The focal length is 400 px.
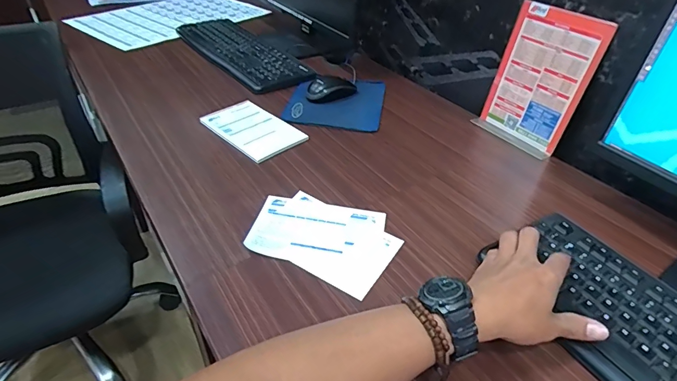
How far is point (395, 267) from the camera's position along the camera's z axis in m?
0.470

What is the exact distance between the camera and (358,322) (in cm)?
33.0

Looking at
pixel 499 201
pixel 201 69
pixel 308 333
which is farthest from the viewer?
pixel 201 69

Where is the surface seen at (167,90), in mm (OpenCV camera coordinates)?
(-442, -258, 1033)

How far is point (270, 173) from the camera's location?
1.975 feet

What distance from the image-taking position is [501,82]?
2.350 feet

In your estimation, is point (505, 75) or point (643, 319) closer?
point (643, 319)

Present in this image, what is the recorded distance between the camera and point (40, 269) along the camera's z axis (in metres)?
0.900

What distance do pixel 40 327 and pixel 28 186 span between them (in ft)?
1.308

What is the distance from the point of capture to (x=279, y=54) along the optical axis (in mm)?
933

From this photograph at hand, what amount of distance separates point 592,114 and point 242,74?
2.113 feet

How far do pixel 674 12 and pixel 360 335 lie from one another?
47.3cm

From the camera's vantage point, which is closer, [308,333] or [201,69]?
[308,333]

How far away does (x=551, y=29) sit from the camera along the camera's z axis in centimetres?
63.0

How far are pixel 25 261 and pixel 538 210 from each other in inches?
41.51

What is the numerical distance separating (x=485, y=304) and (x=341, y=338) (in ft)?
0.399

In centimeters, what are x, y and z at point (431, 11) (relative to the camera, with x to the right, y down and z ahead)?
(19.2, -37.0, 82.5)

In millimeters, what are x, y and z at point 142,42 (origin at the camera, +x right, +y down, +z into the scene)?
(-493, -374, 1009)

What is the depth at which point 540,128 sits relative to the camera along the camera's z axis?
2.220 feet

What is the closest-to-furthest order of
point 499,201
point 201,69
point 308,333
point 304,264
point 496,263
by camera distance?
point 308,333, point 496,263, point 304,264, point 499,201, point 201,69

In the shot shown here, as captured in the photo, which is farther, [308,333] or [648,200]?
[648,200]

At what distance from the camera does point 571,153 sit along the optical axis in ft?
2.167

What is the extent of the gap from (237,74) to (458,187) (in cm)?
51.3
